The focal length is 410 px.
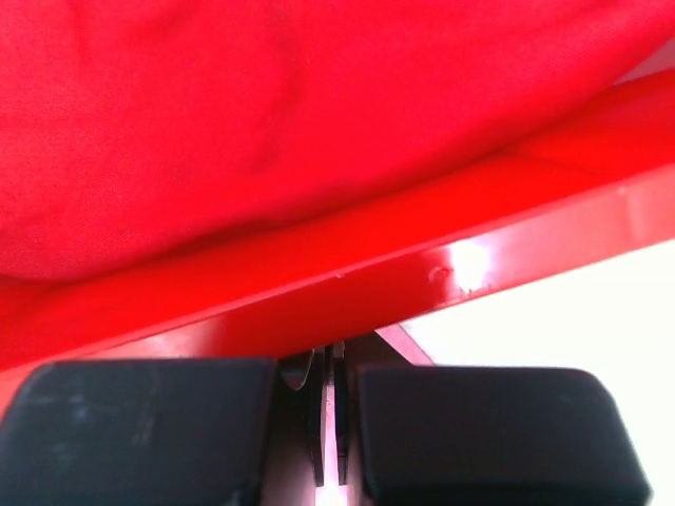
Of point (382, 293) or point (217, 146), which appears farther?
point (217, 146)

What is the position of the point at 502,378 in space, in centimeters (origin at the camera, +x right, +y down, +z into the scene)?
(1.4, 1.1, 3.4)

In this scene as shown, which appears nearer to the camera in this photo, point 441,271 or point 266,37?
point 441,271

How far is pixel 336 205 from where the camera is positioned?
127mm

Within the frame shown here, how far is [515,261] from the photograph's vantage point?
0.082m

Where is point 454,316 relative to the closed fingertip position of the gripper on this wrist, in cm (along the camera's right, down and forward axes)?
(4.7, 0.7, 0.8)

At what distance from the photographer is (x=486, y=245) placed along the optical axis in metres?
0.081

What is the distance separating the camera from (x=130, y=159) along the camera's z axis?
13.9 cm

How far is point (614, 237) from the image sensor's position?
0.080 meters

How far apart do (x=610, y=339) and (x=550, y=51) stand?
11.4 cm

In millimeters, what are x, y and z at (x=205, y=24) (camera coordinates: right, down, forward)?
(-41, -71, 127)

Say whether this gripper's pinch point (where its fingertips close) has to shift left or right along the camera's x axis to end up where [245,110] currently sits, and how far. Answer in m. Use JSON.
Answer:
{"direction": "left", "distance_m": 0.027}

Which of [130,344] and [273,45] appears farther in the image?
[273,45]

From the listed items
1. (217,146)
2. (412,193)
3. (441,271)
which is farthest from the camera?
(217,146)

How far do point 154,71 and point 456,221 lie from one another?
108 mm

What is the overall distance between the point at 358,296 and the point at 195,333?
0.035m

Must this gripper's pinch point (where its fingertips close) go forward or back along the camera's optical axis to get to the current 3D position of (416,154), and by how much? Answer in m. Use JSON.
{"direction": "back", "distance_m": 0.029}

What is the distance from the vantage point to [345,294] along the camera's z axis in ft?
0.278

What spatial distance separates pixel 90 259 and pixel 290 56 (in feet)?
0.321

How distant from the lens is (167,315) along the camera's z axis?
0.303 feet

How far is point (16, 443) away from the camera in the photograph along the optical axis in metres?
0.031

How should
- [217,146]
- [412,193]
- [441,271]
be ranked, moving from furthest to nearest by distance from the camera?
[217,146]
[412,193]
[441,271]

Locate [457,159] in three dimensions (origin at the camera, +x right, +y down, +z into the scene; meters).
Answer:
(0.034, -0.027, 0.119)

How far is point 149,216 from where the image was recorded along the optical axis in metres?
0.141

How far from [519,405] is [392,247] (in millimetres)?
55

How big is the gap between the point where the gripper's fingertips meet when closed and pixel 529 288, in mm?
75
